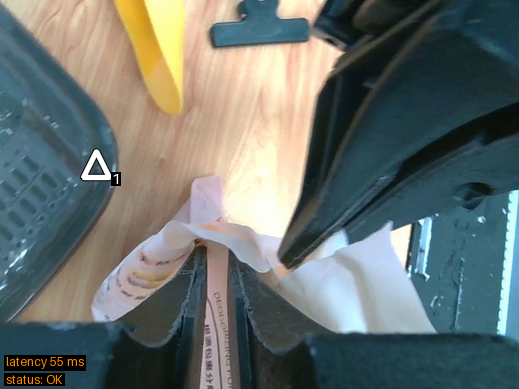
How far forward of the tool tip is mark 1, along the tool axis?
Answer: Mark 1 is 3.6 inches ahead.
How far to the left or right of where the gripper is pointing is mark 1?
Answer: From here, 3.0 inches left.
